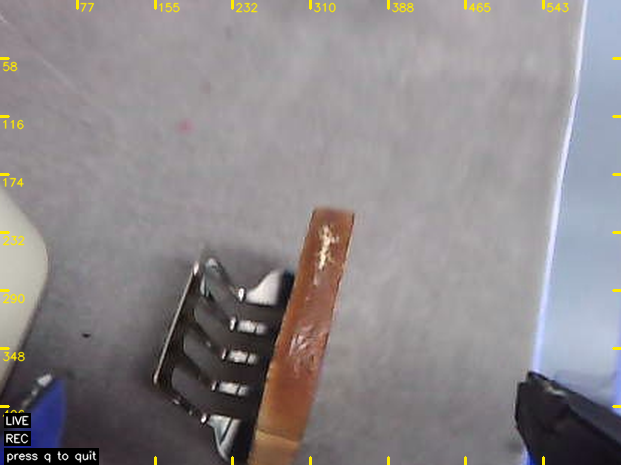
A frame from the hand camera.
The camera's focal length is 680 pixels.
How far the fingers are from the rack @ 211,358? The gap is 268 millimetres.
